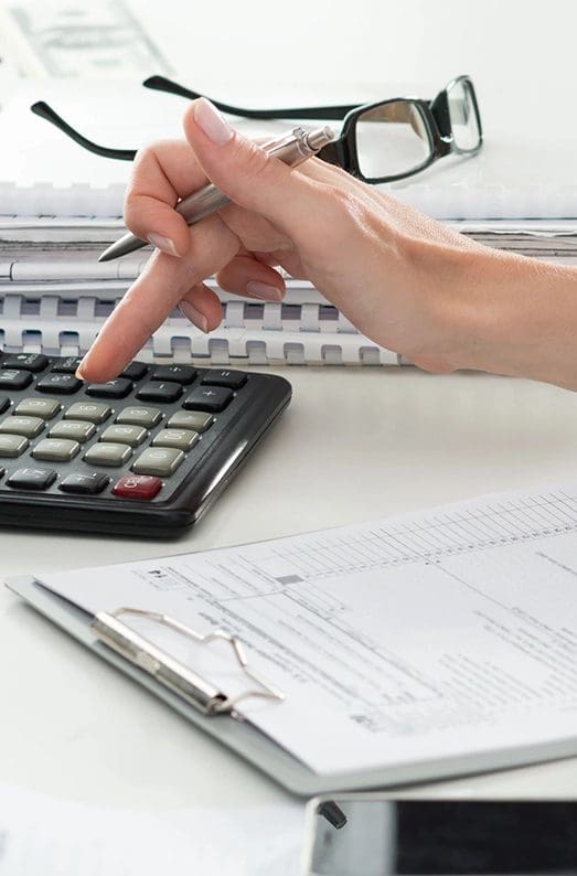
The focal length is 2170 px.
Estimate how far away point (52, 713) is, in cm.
58.8
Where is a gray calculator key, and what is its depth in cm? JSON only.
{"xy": [158, 461], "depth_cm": 70.1}
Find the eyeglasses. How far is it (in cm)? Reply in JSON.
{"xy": [362, 129], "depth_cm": 99.4}
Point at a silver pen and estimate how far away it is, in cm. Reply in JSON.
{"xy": [215, 199], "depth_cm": 75.2}
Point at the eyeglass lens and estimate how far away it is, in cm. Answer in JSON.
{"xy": [392, 139], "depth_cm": 97.3}
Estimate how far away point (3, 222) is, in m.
0.834
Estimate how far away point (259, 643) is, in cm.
60.2
